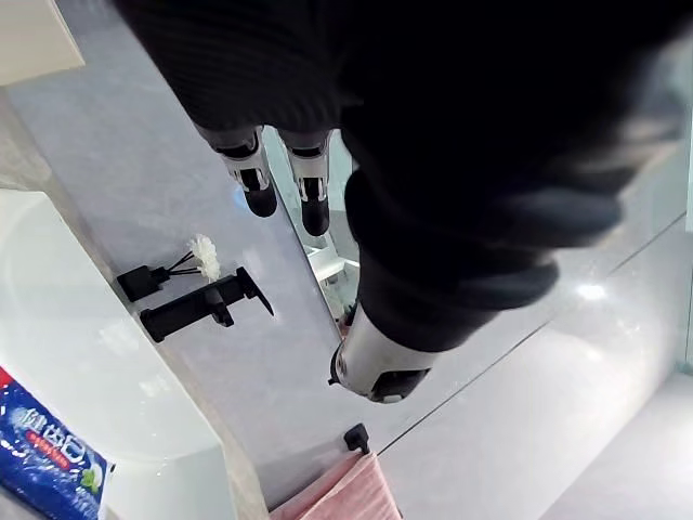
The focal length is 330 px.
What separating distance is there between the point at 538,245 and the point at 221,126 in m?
0.084

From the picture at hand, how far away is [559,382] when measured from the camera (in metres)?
1.162

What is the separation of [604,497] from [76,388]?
5.104 ft

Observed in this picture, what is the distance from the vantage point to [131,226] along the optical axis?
1.632 ft

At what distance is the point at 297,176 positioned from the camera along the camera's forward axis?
0.157 m

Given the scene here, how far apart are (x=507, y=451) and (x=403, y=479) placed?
430 mm

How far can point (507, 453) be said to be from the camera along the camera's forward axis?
1.093 meters

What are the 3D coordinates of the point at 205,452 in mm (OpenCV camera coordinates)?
(-225, 268, 490)

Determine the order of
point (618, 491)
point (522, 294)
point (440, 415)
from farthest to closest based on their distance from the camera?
point (618, 491)
point (440, 415)
point (522, 294)

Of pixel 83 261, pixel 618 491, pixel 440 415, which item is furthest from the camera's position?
pixel 618 491

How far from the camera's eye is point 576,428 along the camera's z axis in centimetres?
129.0

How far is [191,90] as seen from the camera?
76mm

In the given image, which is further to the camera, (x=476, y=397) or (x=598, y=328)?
(x=598, y=328)

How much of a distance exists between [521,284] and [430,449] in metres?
0.989

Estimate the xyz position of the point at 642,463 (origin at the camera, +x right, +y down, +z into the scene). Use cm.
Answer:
(104.1, 69.3, 118.5)

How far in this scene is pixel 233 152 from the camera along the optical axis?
132mm

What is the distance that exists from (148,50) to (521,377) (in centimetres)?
119.3

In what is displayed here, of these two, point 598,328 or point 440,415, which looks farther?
point 598,328

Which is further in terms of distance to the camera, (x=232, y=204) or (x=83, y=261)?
(x=232, y=204)

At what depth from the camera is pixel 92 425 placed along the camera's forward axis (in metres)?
0.397

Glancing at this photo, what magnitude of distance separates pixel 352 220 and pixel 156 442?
0.528 meters

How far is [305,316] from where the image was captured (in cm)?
68.0

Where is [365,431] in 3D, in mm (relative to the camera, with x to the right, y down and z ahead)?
(23, 389, 800)
